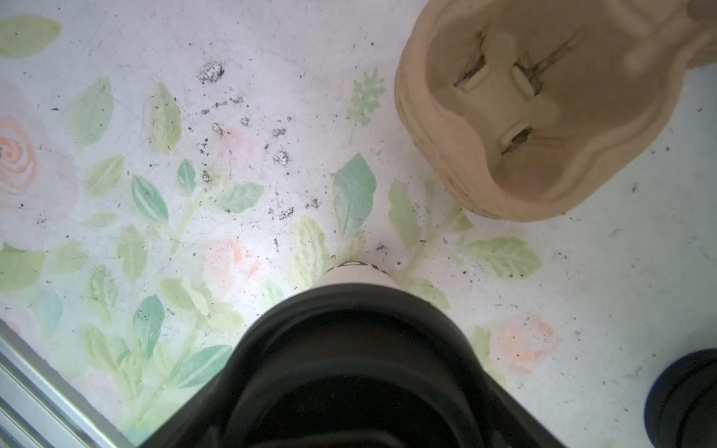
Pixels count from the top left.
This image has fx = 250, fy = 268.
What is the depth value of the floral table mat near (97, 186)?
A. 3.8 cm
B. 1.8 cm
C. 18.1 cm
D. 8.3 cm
C. 18.1 cm
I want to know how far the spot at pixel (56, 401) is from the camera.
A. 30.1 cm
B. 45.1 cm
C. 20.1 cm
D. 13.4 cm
C. 20.1 cm
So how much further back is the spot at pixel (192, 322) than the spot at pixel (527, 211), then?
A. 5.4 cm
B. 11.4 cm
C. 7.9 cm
C. 7.9 cm
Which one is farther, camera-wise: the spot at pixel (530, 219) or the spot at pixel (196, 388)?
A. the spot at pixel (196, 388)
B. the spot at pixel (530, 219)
A. the spot at pixel (196, 388)
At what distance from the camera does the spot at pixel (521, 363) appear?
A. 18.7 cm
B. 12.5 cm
A. 18.7 cm
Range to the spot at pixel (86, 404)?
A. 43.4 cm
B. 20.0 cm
B. 20.0 cm
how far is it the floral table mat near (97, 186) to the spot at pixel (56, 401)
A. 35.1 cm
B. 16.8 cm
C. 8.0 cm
B. 16.8 cm
